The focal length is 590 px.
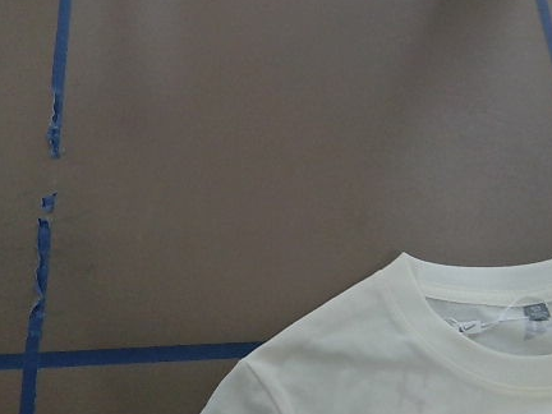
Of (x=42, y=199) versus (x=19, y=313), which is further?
(x=42, y=199)

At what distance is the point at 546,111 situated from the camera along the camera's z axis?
1.521ft

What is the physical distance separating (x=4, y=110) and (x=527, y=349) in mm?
412

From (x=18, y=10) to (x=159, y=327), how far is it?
0.29 meters

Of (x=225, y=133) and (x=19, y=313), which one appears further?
(x=225, y=133)

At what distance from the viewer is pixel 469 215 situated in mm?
427

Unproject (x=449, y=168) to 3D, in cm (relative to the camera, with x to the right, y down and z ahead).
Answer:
(12.8, -2.9, 44.1)

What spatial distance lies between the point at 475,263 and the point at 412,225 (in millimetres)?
51

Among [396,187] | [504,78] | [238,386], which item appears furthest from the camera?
[504,78]

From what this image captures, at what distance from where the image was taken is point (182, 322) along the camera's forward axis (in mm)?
393

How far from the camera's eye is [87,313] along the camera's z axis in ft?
1.29

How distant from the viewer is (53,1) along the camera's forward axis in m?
0.49

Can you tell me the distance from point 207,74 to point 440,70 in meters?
0.18

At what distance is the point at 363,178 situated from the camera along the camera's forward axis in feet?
1.43

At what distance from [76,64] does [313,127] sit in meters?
0.19

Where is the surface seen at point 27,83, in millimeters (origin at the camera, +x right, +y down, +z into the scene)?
(-191, -95, 463)

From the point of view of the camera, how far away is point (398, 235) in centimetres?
42.0

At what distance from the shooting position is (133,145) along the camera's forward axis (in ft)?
1.46

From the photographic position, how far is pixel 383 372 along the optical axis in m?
0.38

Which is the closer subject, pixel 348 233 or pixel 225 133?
pixel 348 233

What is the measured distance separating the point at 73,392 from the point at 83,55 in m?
0.26

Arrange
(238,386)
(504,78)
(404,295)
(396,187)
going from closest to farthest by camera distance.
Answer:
(238,386)
(404,295)
(396,187)
(504,78)

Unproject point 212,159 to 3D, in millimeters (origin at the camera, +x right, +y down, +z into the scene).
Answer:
(-47, -35, 441)
